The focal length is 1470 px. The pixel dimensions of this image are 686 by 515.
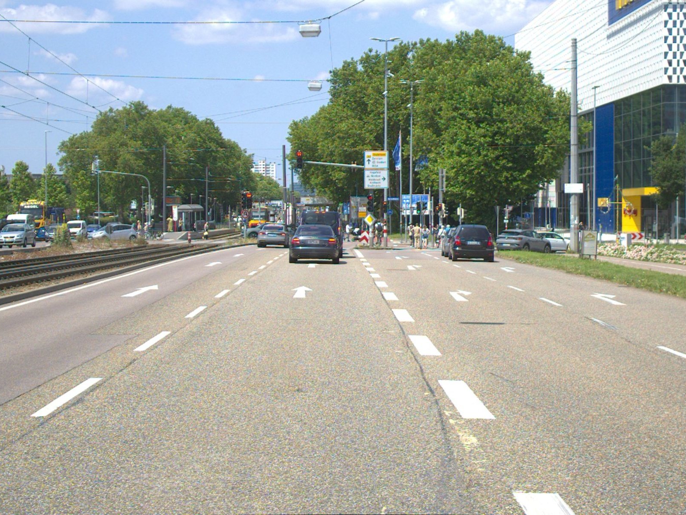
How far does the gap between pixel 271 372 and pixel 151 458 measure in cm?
536

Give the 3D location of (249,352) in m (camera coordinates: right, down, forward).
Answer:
(-1.08, 1.08, 16.98)

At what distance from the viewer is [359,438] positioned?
10.4 meters

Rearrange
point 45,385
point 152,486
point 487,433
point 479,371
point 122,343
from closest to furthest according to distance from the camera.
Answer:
point 152,486 < point 487,433 < point 45,385 < point 479,371 < point 122,343

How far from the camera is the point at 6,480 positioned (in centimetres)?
850

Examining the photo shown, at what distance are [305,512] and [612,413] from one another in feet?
15.9

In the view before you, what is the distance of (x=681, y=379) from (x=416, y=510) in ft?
26.1

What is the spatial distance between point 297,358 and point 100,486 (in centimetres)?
783

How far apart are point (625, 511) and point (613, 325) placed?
15550 mm

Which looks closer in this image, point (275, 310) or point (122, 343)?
point (122, 343)

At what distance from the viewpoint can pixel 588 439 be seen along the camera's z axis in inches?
410

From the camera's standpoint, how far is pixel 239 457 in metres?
9.46

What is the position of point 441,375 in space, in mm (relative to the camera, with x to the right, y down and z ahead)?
(995, 1177, 14782)

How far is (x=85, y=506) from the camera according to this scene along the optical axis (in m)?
7.90

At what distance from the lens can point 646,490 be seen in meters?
8.43

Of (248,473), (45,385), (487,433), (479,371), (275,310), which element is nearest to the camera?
(248,473)

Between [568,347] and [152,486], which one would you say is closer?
[152,486]

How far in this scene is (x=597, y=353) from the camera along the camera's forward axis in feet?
58.5

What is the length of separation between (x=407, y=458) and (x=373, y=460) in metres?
0.22

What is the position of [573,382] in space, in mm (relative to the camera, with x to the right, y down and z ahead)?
(2259, 1217, 14378)

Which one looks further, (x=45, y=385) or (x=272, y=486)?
(x=45, y=385)

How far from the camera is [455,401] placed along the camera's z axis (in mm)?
12580

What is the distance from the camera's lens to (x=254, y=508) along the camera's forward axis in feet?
25.8
